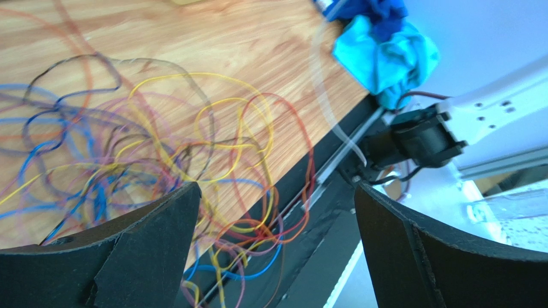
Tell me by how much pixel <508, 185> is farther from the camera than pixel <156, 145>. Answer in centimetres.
218.2 centimetres
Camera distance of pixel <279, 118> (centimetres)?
41.3 centimetres
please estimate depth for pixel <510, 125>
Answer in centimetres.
61.4 centimetres
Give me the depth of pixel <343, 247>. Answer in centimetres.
39.6 centimetres
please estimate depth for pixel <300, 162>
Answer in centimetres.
41.1 centimetres
